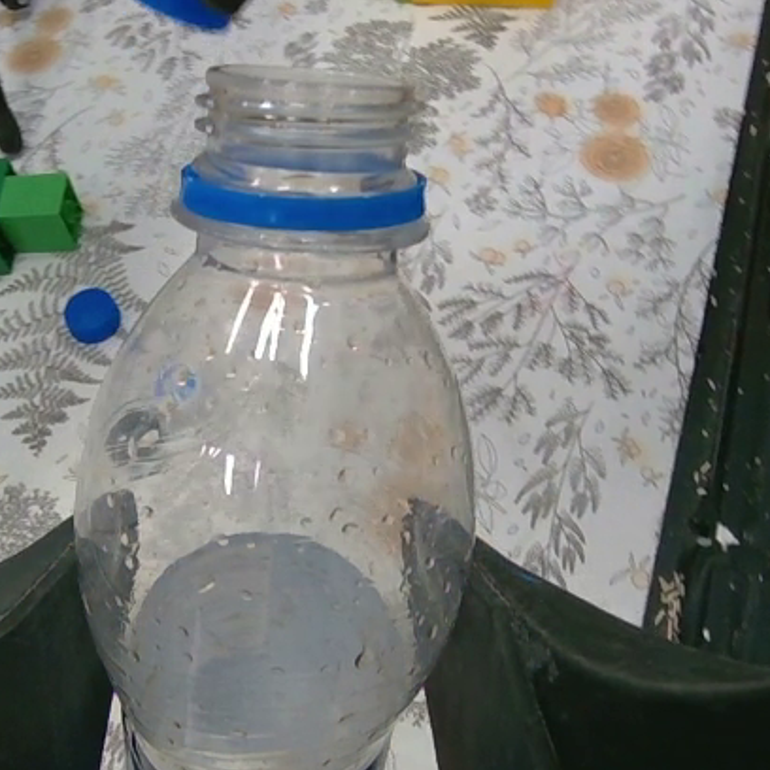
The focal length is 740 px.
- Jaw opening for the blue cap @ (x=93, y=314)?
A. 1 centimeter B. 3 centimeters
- B.
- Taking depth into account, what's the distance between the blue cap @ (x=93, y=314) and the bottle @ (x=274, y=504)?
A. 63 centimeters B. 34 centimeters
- B.
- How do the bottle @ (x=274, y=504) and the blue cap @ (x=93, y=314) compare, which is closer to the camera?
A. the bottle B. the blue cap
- A.
